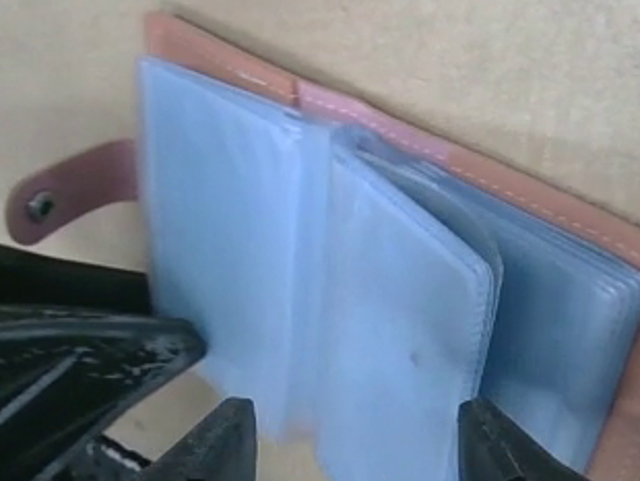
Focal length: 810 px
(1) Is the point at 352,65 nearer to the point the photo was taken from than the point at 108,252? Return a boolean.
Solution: True
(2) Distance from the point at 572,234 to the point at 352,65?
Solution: About 0.062 m
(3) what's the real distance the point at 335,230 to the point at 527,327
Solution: About 0.050 m
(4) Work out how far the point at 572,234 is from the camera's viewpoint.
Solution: About 0.145 m
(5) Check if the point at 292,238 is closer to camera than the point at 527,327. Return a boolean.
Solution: False
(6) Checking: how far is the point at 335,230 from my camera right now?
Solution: About 0.177 m
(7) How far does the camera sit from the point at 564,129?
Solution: About 0.144 m
